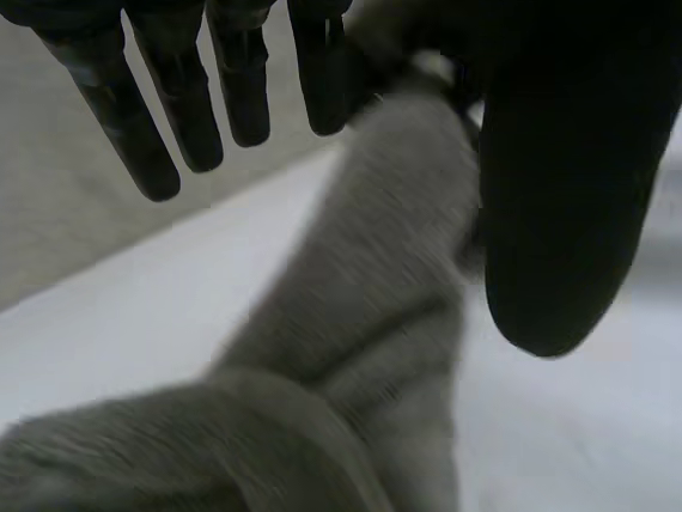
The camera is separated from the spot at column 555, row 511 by 26.4 cm.
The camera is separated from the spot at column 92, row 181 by 67.2 cm.
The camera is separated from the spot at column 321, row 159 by 88.5 cm.
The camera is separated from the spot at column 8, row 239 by 61.4 cm.
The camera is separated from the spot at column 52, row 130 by 63.1 cm.
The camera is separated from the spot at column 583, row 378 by 33.0 cm.
